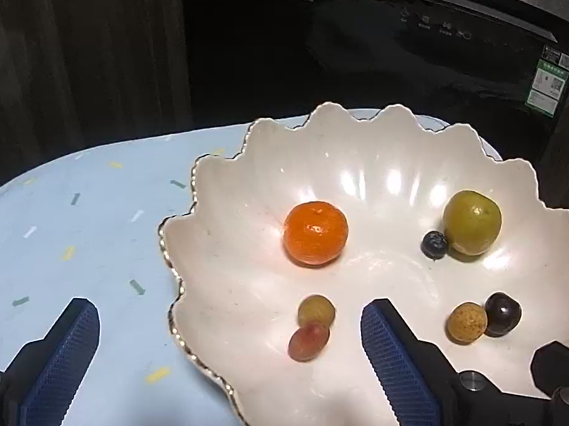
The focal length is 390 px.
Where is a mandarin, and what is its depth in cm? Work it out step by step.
Location: (315, 227)
Edges: (283, 233), (347, 233)
Size in the image = 347 - 283 = 64 px
Physical size ≈ 4.4 cm
Distance = focal length × physical size / size in the image = 390 × 4.4 / 64 = 26.8 cm
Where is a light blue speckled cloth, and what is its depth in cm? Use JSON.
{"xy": [72, 227], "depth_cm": 30.3}
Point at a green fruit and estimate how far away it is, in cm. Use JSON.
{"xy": [471, 219], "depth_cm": 23.2}
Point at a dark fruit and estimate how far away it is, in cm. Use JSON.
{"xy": [503, 312], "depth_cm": 19.4}
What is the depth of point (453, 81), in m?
0.411
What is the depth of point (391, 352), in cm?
9.1
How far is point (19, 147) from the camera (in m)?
0.489
